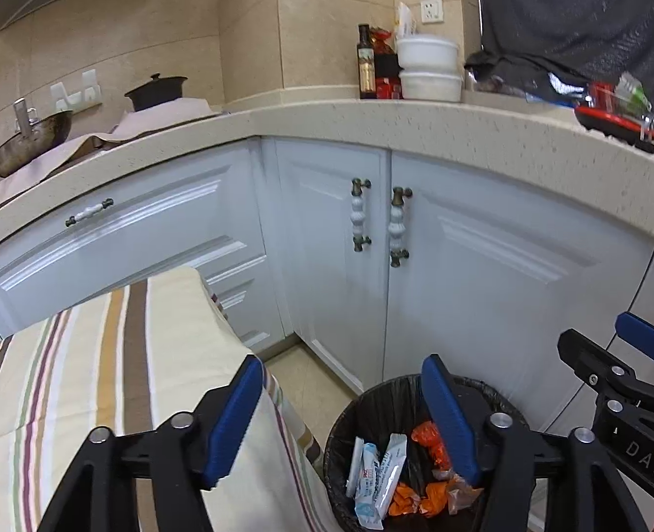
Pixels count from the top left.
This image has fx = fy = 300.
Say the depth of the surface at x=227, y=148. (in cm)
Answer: About 62.5 cm from the camera.
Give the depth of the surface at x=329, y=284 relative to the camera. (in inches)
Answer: 25.7 in, roughly.
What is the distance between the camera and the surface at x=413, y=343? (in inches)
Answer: Depth: 19.4 in.
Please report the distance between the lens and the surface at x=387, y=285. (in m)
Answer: I'd estimate 0.497 m.
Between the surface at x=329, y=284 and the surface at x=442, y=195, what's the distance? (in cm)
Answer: Around 36.1 cm, point to point.
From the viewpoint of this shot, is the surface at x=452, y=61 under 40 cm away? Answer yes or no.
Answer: no
